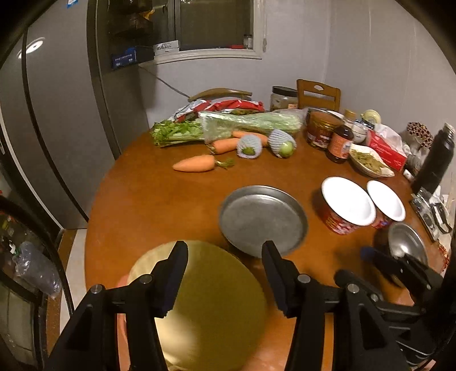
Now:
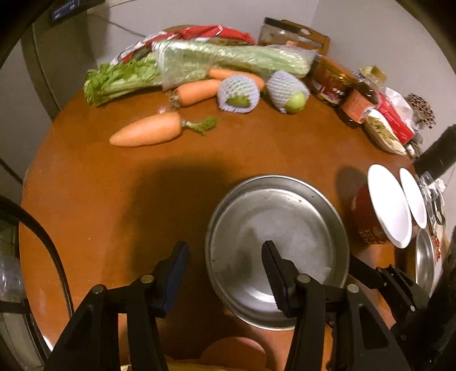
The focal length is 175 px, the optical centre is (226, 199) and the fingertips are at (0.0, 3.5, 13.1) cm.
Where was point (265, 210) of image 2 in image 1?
[256, 206]
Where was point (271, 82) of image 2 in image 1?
[270, 138]
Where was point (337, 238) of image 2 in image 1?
[304, 221]
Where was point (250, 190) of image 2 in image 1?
[247, 195]
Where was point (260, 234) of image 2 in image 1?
[252, 217]
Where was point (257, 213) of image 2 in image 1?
[251, 207]
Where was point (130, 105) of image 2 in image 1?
[183, 149]
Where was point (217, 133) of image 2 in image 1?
[235, 169]
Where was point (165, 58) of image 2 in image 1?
[206, 123]
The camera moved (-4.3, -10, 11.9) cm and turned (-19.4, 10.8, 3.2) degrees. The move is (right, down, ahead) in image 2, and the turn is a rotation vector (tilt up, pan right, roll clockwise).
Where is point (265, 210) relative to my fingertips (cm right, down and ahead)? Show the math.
Same point in image 1: (256, 206)
Lens distortion: small
With the camera's turn undone = (256, 206) rotated by (19.4, -10.8, -3.2) degrees = (222, 144)
Parallax in y = 144 - 210 = -66 px
Pixels from centre = 144 - 199 = -55 px
Depth = (focal length * move down - pixels from centre * move ahead) / parallax = (175 * (-10) - (-55) * 11.9) / (-66) = (-1750 - (-654.5)) / (-66) = -1095.5 / (-66) = 16.6 cm
Right of the camera = (x - centre x) * depth / focal length = (265 - 226) * 16.6 / 175 = 3.7 cm
Down from the camera = (y - centre y) * depth / focal length = (210 - 199) * 16.6 / 175 = 1.0 cm
From the fingertips = (right, down, depth) - fingertips = (3.7, 1.0, 16.6) - (0.0, 3.5, 13.1) = (3.7, -2.5, 3.5) cm
Would the fingertips close on that exact spot? no
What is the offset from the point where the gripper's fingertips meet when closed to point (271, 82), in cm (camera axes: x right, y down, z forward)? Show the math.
Same point in image 1: (270, 138)
Lens distortion: too large to triangulate
Depth by eye ≈ 21.0 cm
Right of the camera ≈ 6.7 cm
Down from the camera ≈ -17.2 cm
From the fingertips = (right, down, depth) - fingertips = (6.7, -17.2, 21.0) - (0.0, 3.5, 13.1) = (6.7, -20.7, 7.9) cm
Would the fingertips close on that exact spot? no
